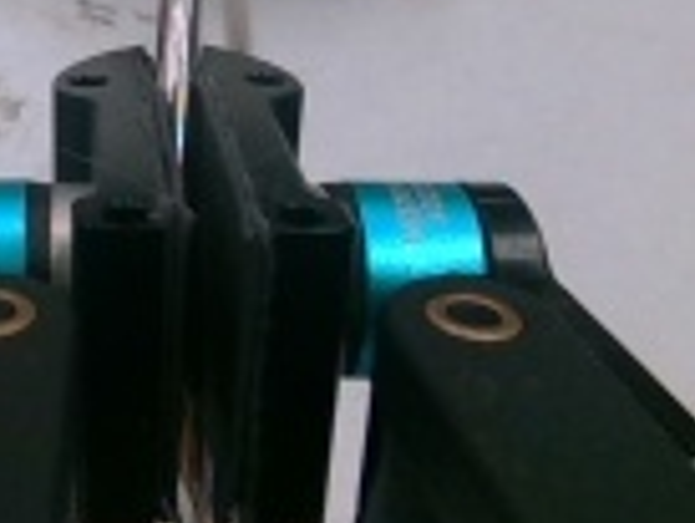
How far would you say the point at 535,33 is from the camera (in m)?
0.223

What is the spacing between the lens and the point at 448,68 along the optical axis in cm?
21.4

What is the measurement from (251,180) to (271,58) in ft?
0.406

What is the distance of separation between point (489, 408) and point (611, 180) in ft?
0.473

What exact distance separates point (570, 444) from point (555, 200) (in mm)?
139

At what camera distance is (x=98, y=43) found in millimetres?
200

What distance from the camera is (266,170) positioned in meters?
0.088

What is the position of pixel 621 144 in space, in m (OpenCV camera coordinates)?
(0.047, -0.021, 0.212)

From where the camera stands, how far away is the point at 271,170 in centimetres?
8.9

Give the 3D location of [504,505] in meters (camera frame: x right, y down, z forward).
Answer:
(0.008, 0.012, 0.063)

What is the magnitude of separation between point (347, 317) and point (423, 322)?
1.0 cm

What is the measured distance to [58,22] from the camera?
201mm

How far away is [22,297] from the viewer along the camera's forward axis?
0.072 metres

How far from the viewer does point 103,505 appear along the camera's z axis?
0.285 ft

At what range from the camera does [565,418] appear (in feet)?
0.230

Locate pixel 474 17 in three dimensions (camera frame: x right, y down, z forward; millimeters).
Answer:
(24, -48, 222)
